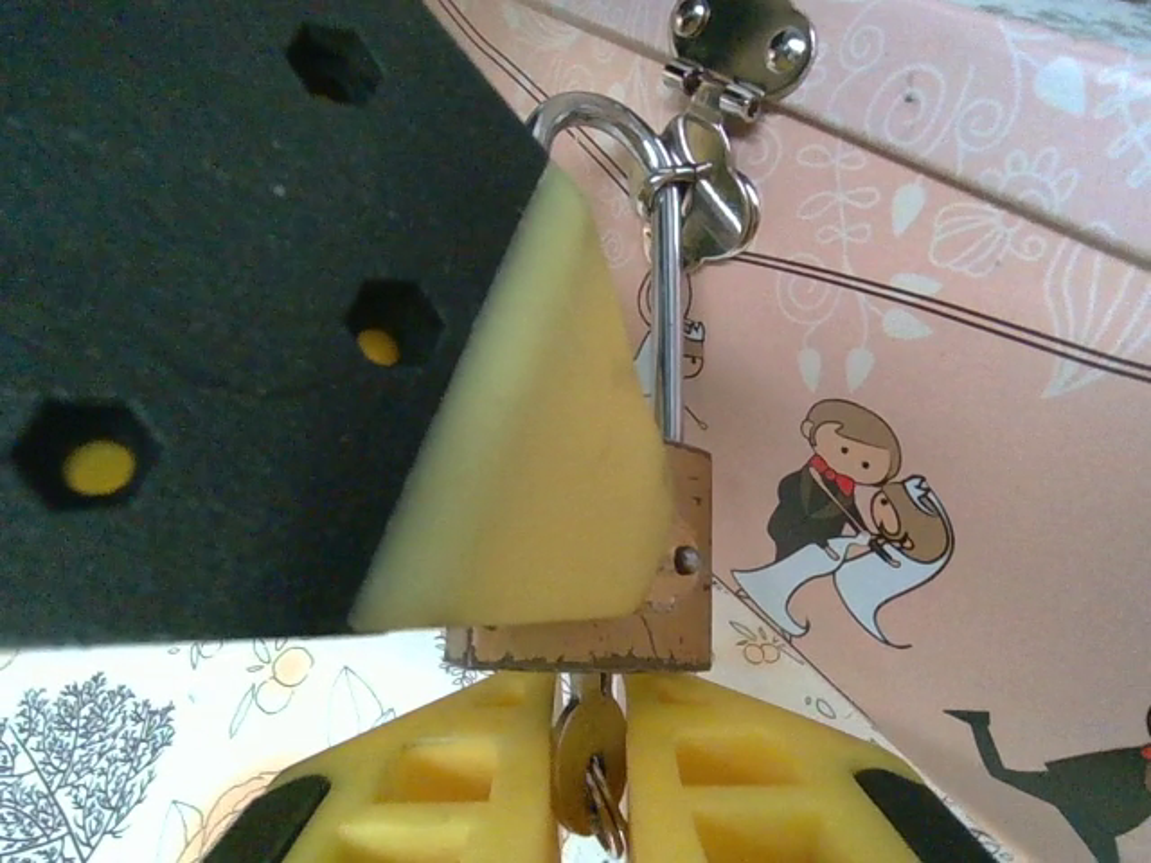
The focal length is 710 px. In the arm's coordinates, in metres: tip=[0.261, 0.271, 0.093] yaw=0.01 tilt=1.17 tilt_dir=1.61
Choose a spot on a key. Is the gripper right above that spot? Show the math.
Key: at (592, 765)
Where the gripper would land: (589, 698)
Offset right in the image ≈ 0.001 m
Offset up in the image ≈ -0.011 m
Image right, in the arm's axes = (cos(yaw), sin(yaw)) = (cos(0.01), sin(0.01)) = (1.000, 0.010)
Image up, in the arm's axes = (-sin(yaw), cos(yaw)) = (-0.010, 1.000)
Move = offset right × image right + offset up × image up = 0.001 × (1.000, 0.010) + (-0.011) × (-0.010, 1.000) = (0.001, -0.011) m
New position = tip + move = (0.261, 0.271) + (0.001, -0.011) = (0.262, 0.260) m
Length of the move = √(0.001² + (-0.011)²) = 0.011 m
Lined up (within 0.02 m)? 0.011 < 0.02, so yes
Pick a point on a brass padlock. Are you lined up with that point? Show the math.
Brass padlock: at (682, 542)
Where the gripper would land: (589, 698)
Offset right in the image ≈ 0.013 m
Offset up in the image ≈ 0.008 m
Image right, in the arm's axes = (cos(yaw), sin(yaw)) = (cos(0.01), sin(0.01)) = (1.000, 0.010)
Image up, in the arm's axes = (-sin(yaw), cos(yaw)) = (-0.010, 1.000)
Move = offset right × image right + offset up × image up = 0.013 × (1.000, 0.010) + 0.008 × (-0.010, 1.000) = (0.013, 0.008) m
New position = tip + move = (0.261, 0.271) + (0.013, 0.008) = (0.274, 0.279) m
Length of the move = √(0.013² + 0.008²) = 0.015 m
Lined up (within 0.02 m)? 0.015 < 0.02, so yes
